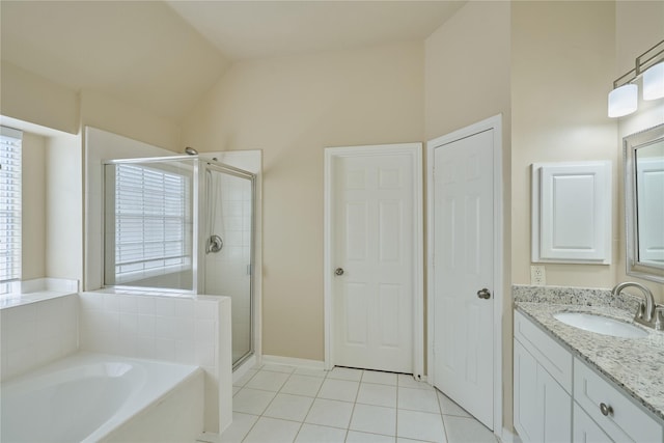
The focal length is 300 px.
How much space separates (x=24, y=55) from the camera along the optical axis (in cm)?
183

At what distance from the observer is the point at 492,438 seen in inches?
75.4

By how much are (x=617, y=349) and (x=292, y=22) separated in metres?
2.84

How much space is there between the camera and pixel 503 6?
6.26ft

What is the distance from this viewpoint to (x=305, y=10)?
229 cm

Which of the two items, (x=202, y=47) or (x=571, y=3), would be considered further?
(x=202, y=47)

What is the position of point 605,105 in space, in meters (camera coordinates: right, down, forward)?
(1.62, -0.69, 1.78)

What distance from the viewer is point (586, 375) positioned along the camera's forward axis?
3.81 ft

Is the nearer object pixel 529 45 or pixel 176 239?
pixel 529 45

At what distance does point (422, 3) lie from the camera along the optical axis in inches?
86.7

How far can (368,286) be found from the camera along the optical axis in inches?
111

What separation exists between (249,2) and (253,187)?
147 cm

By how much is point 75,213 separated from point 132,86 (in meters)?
1.10

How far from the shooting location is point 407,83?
2.64 m

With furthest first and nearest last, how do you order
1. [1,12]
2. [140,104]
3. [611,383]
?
[140,104], [1,12], [611,383]

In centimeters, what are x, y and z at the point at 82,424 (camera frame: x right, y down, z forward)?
(-145, 118, 176)

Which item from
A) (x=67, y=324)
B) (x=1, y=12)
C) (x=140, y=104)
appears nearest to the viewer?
(x=1, y=12)

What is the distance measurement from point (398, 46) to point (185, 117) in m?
2.20

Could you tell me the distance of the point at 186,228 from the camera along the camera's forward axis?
2238mm

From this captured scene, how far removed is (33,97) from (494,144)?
300 cm

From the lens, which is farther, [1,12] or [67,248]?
[67,248]

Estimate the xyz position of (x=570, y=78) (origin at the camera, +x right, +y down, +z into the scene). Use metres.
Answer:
(1.44, -0.87, 1.82)

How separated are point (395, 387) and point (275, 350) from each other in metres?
1.16
